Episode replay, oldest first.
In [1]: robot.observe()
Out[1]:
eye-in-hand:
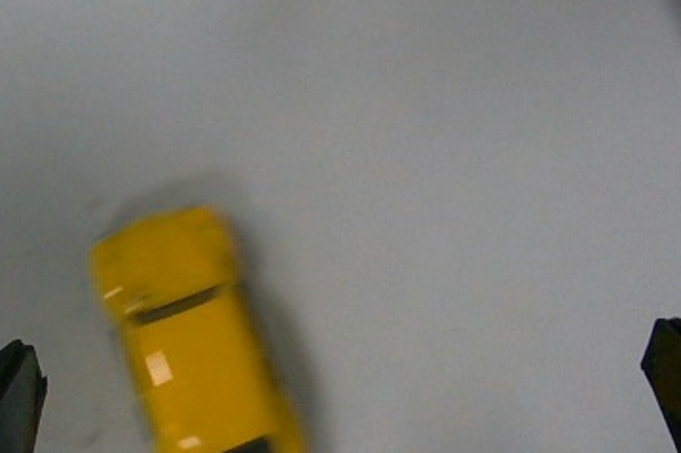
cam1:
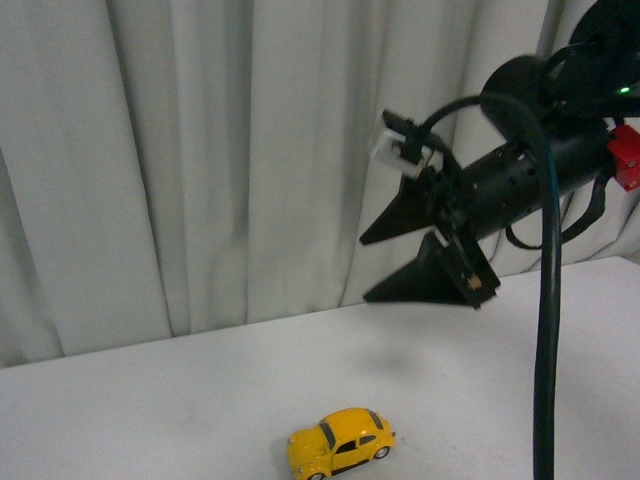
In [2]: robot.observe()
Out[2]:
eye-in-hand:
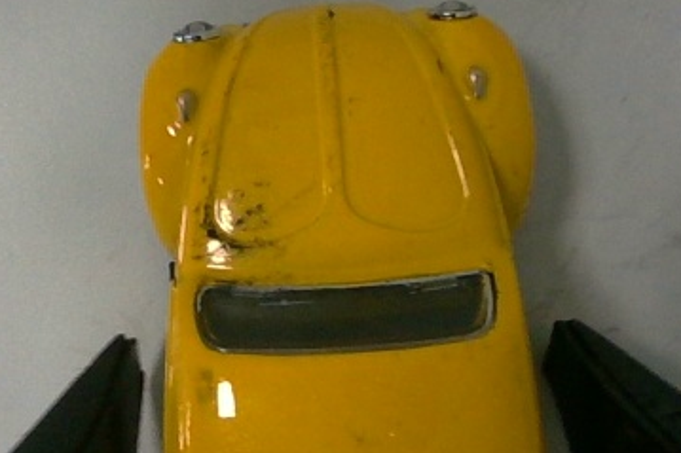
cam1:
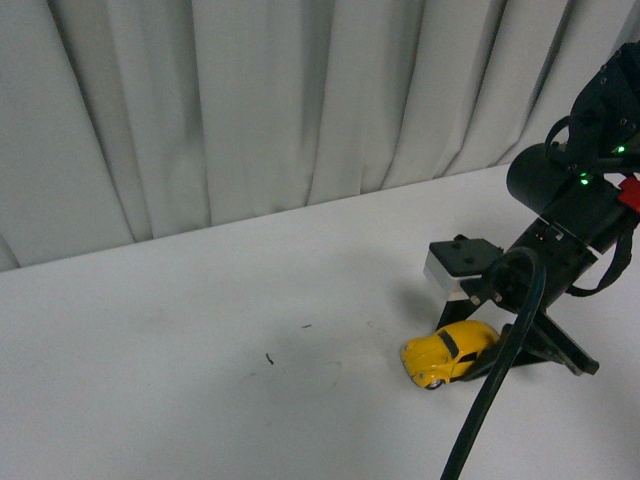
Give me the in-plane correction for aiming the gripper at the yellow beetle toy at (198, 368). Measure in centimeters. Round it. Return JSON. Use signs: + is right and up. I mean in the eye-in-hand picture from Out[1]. {"right_cm": -3, "up_cm": -11}
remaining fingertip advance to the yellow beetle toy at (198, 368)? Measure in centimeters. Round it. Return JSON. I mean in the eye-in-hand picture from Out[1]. {"result_cm": 10}
